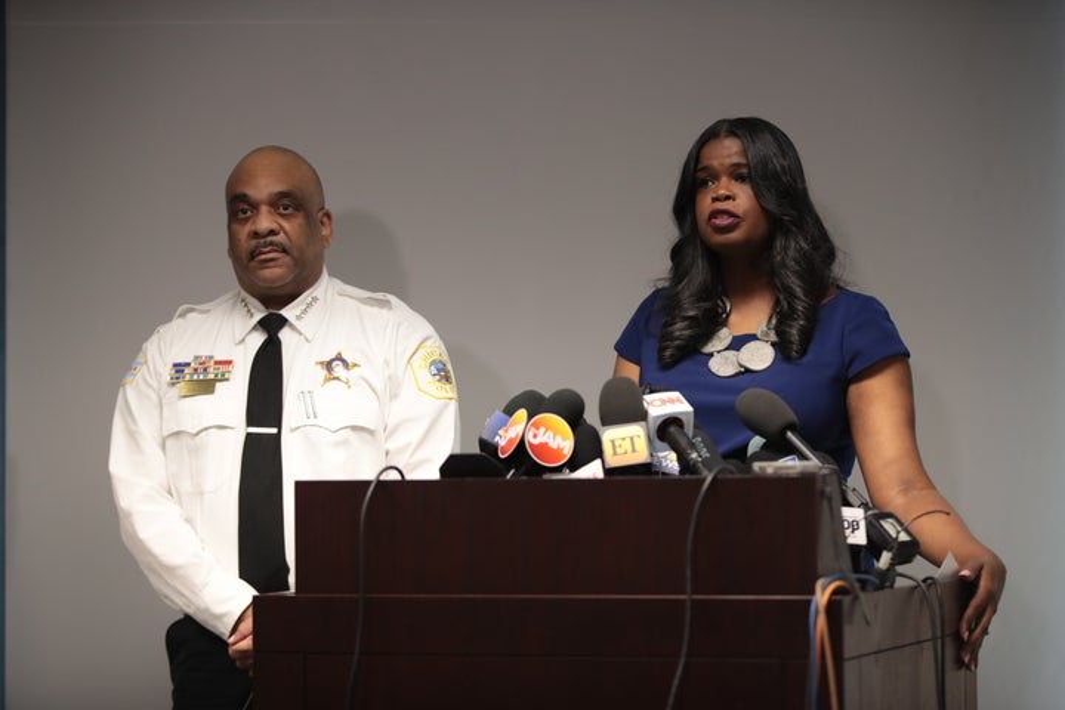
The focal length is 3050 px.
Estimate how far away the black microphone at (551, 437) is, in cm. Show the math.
Edges: (564, 388), (540, 473)
Real size across the line of sight: about 9.1 cm
Apparent size = sqrt((564 - 540)^2 + (473 - 388)^2) = 88 px
Distance from the camera = focal length * real size / apparent size = 3050 * 9.1 / 88 = 315.4 cm
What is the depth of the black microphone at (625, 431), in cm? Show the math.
Edges: (617, 376), (628, 475)
Real size across the line of sight: about 10.3 cm
Apparent size = sqrt((628 - 617)^2 + (475 - 376)^2) = 100 px
Distance from the camera = focal length * real size / apparent size = 3050 * 10.3 / 100 = 314.2 cm
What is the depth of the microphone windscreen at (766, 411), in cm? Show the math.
Edges: (741, 392), (785, 436)
Real size across the line of sight: about 6.5 cm
Apparent size = sqrt((785 - 741)^2 + (436 - 392)^2) = 62 px
Distance from the camera = focal length * real size / apparent size = 3050 * 6.5 / 62 = 319.8 cm
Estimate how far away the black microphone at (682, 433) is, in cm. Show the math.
Edges: (653, 464), (730, 464)
Real size across the line of sight: about 8.1 cm
Apparent size = 730 - 653 = 77 px
Distance from the camera = focal length * real size / apparent size = 3050 * 8.1 / 77 = 320.8 cm
